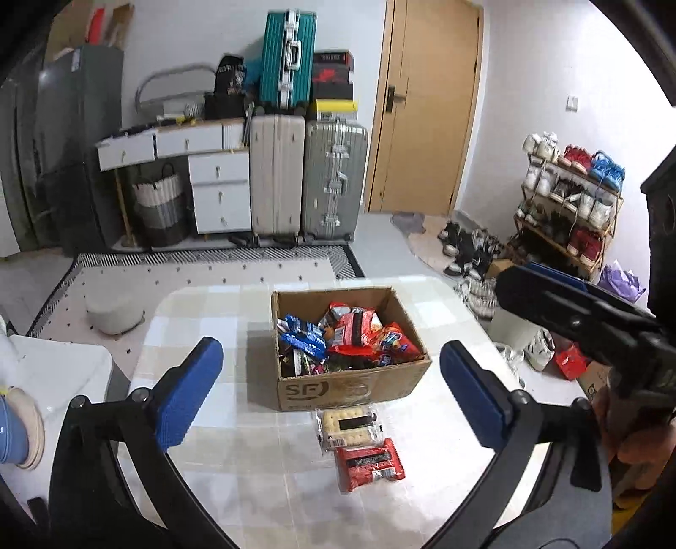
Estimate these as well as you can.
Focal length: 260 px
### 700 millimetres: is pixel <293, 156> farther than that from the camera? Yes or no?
yes

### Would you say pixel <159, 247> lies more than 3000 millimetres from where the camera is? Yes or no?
no

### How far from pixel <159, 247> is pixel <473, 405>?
1799 millimetres

